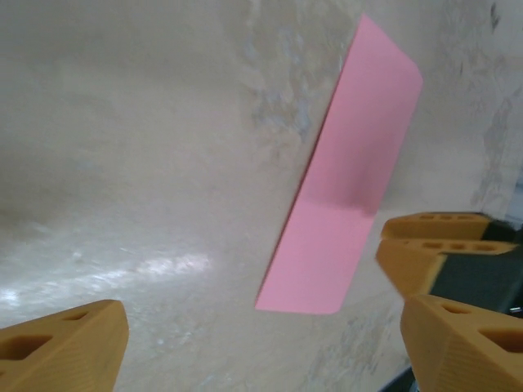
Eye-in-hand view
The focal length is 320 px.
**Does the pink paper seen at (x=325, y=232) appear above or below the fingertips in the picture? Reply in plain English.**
In the picture, the pink paper seen at (x=325, y=232) is above the fingertips.

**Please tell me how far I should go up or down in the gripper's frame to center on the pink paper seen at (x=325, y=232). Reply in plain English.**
The up/down offset of the pink paper seen at (x=325, y=232) from the tool axis, in the gripper's frame, is 54 millimetres down.

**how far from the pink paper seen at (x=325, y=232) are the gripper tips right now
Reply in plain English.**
Distance from the claw tips to the pink paper is estimated at 144 millimetres.

